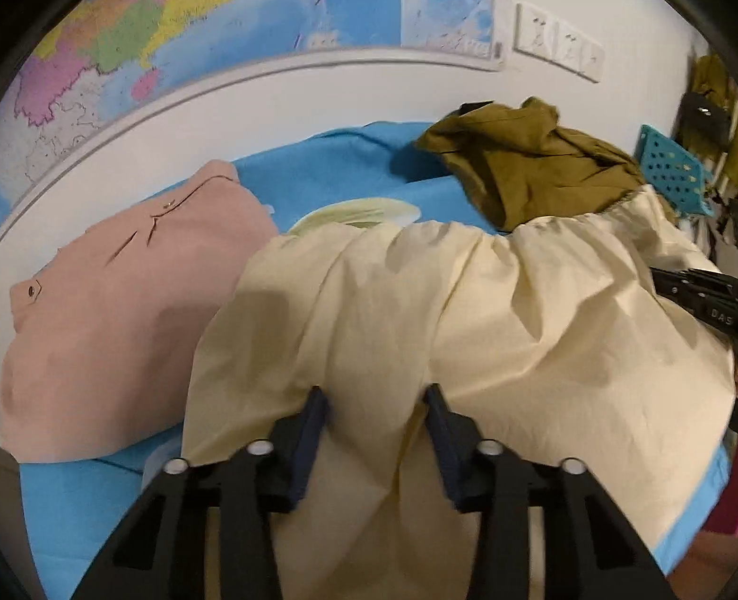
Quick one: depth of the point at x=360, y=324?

Around 12.8 centimetres.

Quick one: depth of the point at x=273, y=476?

Around 6.6 centimetres.

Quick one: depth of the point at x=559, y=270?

Around 15.2 centimetres.

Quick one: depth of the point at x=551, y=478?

Around 5.8 centimetres.

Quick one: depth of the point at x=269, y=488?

Around 6.1 centimetres.

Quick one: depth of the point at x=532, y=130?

Around 24.2 centimetres.

